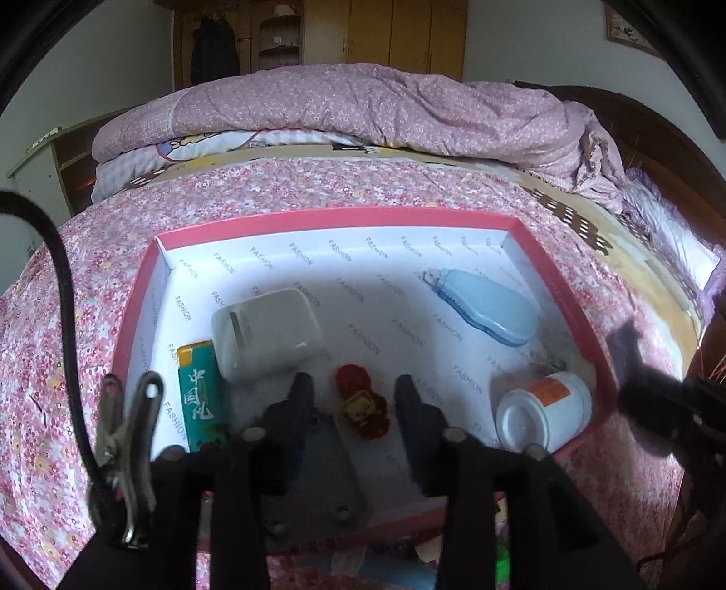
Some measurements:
[INFO] the white bottle located at column 544, row 408 range from camera: 9.7 centimeters
[INFO] the pink-rimmed box located at column 336, row 218 to the green pack located at column 197, row 395 straight line: 13.6 centimeters
[INFO] nearest pick (the pink-rimmed box located at column 336, row 218, the green pack located at column 197, row 395): the green pack
[INFO] depth to the surface at column 308, row 162: 38.5 centimeters
[INFO] deeper of the blue tape dispenser located at column 490, row 309 and the white case located at column 268, row 333: the blue tape dispenser
[INFO] Euclidean the blue tape dispenser located at column 490, row 309–the white bottle located at column 544, row 408: 7.7 centimeters
